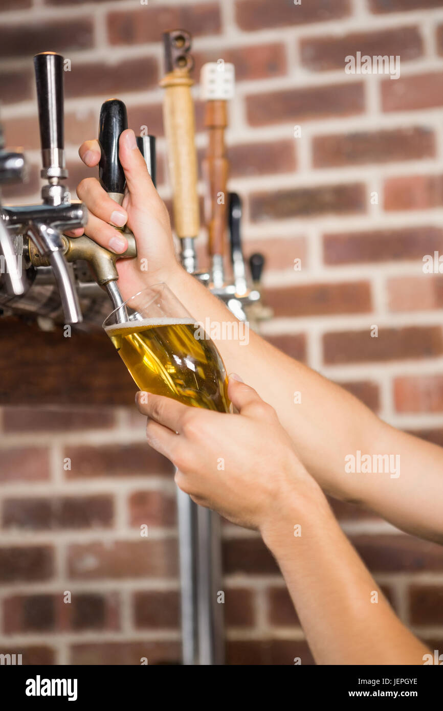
Prompt: Measure how far the wooden tap handle near (181, 135) and the beer tap near (218, 191) are from each other.
A. 8 centimeters
B. 14 centimeters
Response: B. 14 centimeters

Prompt: Give the depth of the beer tap near (218, 191) relative to the camera.
A. 33 centimeters
B. 128 centimeters
C. 65 centimeters
Response: B. 128 centimeters

Prompt: What's the z-distance of the red brick near (362, 44) from the camera?
A. 150 centimeters
B. 269 centimeters
C. 84 centimeters
D. 47 centimeters
Response: A. 150 centimeters

Prompt: distance camera the beer glass near (169, 349)
A. 89 centimeters
B. 148 centimeters
Response: A. 89 centimeters

Prompt: Check whether the distance from the camera to the wooden tap handle near (181, 135) exceeds 60 centimeters.
A. No
B. Yes
Response: B. Yes

